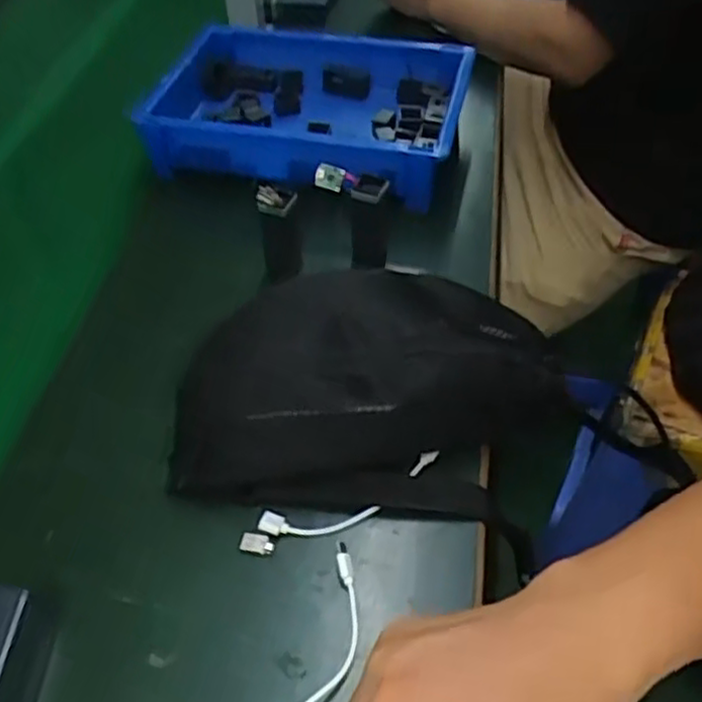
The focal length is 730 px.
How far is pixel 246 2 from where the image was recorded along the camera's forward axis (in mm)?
895

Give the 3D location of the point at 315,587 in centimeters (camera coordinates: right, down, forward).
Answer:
(-2.2, 14.7, 45.6)

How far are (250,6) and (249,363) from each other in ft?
2.002

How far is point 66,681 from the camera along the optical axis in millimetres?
412

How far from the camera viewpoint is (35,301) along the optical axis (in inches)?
45.08

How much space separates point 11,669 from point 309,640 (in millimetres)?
170

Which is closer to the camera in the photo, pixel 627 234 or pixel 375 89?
pixel 375 89

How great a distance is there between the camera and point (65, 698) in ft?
1.329

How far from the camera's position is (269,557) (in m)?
0.467

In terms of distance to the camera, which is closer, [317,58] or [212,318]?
[212,318]

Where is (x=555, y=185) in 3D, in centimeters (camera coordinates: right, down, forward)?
(28.2, -22.7, 100.7)

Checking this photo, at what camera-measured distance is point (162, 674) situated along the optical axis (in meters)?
0.418

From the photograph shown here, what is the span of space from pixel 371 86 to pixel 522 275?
0.358 m

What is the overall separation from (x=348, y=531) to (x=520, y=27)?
0.641 meters

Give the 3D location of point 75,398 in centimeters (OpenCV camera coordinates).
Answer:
(-20.2, 3.5, 53.7)

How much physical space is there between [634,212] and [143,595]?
1057 mm

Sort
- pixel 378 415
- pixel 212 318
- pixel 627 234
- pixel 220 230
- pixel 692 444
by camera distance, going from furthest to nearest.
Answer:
pixel 627 234 > pixel 692 444 > pixel 220 230 > pixel 212 318 > pixel 378 415

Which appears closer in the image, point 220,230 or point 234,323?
point 234,323

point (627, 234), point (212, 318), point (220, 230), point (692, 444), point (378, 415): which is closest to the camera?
point (378, 415)

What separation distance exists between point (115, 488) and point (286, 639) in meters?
0.159

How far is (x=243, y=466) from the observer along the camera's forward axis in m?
0.480

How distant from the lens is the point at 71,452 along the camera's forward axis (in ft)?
1.687

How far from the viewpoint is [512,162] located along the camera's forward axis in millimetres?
1049
